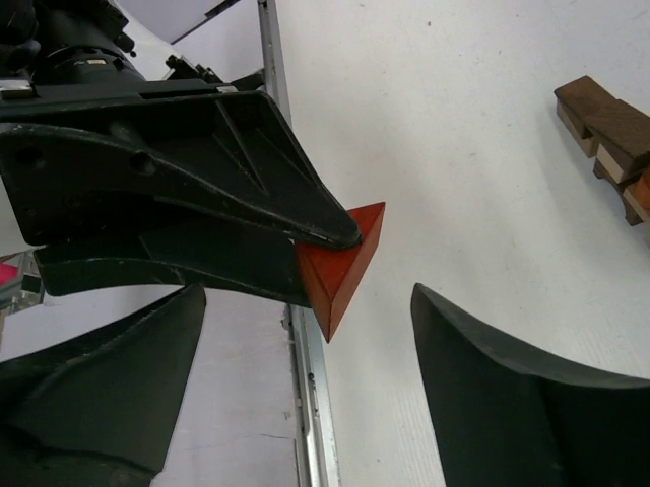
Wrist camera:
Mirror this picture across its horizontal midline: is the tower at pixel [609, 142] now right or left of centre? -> Right
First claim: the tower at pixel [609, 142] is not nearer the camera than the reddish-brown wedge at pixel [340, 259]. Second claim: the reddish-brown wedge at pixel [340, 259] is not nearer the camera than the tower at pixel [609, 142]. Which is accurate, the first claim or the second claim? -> The first claim
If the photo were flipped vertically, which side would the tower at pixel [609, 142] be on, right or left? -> Right
